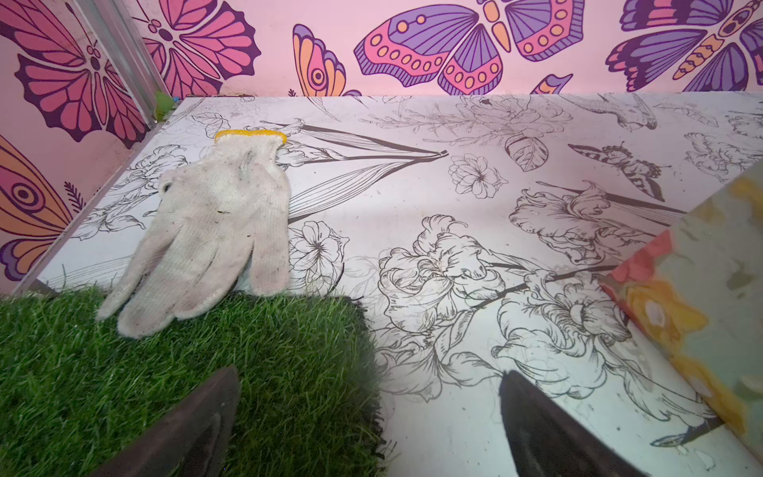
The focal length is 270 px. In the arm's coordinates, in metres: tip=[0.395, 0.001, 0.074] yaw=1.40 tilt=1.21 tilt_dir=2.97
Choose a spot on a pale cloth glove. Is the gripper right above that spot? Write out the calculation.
Pale cloth glove: at (221, 217)
Spot straight below the gripper: (368, 419)
Offset right in the image ≈ -0.125 m
Offset up in the image ≈ 0.135 m
Image right, in the arm's axes = (cos(yaw), sin(yaw)) = (cos(1.40), sin(1.40)) = (0.170, 0.985)
Image up, in the arm's axes = (-sin(yaw), cos(yaw)) = (-0.985, 0.170)
Move = offset right * image right + offset up * image up = -0.125 * (0.170, 0.985) + 0.135 * (-0.985, 0.170) = (-0.154, -0.100) m
New position = tip + move = (0.395, 0.001) + (-0.154, -0.100) = (0.241, -0.099) m
Distance to move = sqrt((-0.154)^2 + (-0.100)^2) = 0.184 m
Lined up (within 0.02 m)? 0.184 >= 0.02, so no
